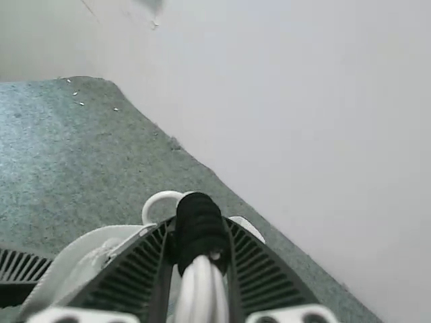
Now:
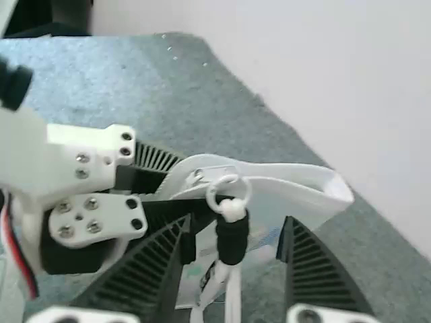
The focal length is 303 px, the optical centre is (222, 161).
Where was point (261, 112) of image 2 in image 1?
[177, 156]
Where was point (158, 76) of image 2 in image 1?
[60, 124]
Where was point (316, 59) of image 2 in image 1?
[224, 103]
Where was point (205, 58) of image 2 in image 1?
[116, 103]
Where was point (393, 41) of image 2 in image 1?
[289, 87]
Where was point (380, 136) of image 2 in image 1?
[289, 173]
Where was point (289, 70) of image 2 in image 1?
[201, 113]
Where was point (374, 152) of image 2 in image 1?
[286, 188]
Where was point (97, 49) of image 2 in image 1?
out of view
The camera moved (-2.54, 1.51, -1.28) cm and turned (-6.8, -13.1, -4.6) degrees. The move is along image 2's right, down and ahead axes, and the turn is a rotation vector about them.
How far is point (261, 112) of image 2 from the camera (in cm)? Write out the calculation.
Match in image 1: (177, 156)
Lens distortion: small
Corrected for the turn = (177, 156) rotated by (6.8, 13.1, 4.6) degrees = (249, 119)
Shift in x = 249 − 261 = -12 px
Pixels from centre = 249 − 222 = 27 px
Depth = (focal length × move right − pixels from centre × move ahead) ÷ shift = (303 × (-2.54) − 27 × (-1.28)) ÷ (-12) = (-769.62 − (-34.56)) ÷ (-12) = -735.06 ÷ (-12) = 61.3 cm
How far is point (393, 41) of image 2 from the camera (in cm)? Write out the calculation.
Match in image 1: (289, 87)
Lens distortion: small
Corrected for the turn = (289, 87) rotated by (6.8, 13.1, 4.6) degrees = (380, 49)
Shift in x = 380 − 393 = -13 px
Pixels from centre = 380 − 222 = 158 px
Depth = (focal length × move right − pixels from centre × move ahead) ÷ shift = (303 × (-2.54) − 158 × (-1.28)) ÷ (-13) = (-769.62 − (-202.24)) ÷ (-13) = -567.38 ÷ (-13) = 43.6 cm
